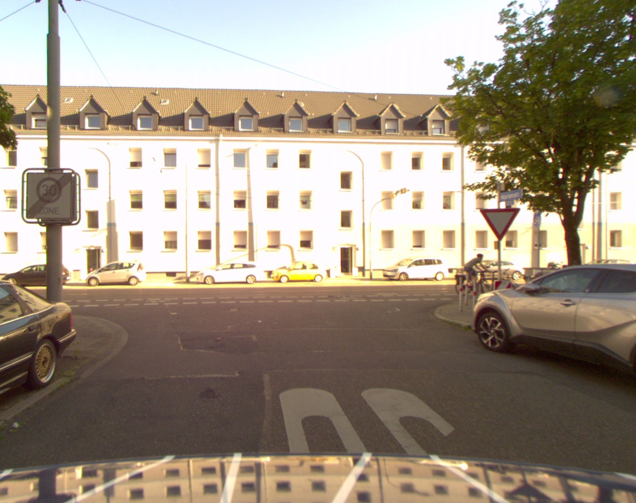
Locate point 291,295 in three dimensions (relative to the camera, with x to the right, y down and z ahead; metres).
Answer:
(-1.33, 1.97, 17.11)

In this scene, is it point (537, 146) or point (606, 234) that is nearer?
point (537, 146)

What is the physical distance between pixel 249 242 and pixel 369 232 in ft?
30.5

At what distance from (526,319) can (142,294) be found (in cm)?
1540

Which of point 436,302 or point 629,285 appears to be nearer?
point 629,285

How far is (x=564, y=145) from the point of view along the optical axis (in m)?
14.5

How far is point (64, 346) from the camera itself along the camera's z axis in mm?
4728

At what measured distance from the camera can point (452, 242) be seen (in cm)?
3352

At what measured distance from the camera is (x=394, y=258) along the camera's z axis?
104 feet

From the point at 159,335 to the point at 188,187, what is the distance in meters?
19.3

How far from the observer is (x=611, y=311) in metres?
5.46

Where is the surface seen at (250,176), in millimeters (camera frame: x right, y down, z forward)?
(-5365, -5692, 28569)

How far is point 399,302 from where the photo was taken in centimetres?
1524

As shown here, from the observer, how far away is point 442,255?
108 ft

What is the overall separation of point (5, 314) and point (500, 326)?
758cm

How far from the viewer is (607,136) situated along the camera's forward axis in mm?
13039

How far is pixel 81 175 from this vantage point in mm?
25077

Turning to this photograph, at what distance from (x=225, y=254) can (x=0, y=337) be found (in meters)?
24.8

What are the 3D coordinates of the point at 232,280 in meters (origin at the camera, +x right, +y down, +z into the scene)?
(-5.83, 1.90, 24.50)

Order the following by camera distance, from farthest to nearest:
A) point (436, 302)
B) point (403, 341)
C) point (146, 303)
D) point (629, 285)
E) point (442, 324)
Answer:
point (436, 302), point (146, 303), point (442, 324), point (403, 341), point (629, 285)

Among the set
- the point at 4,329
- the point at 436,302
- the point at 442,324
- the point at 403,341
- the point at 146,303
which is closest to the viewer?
the point at 4,329

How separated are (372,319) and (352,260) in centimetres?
2050

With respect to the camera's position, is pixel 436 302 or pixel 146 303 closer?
pixel 146 303
